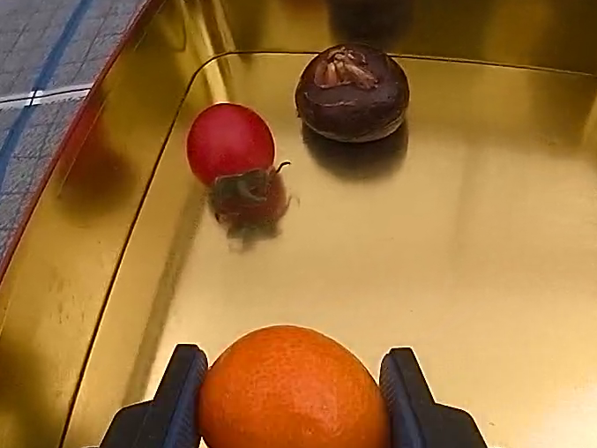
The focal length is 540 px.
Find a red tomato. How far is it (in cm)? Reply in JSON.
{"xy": [227, 142], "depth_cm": 15.8}
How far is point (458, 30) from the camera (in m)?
0.180
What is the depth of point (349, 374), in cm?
10.1
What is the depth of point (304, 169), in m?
0.181
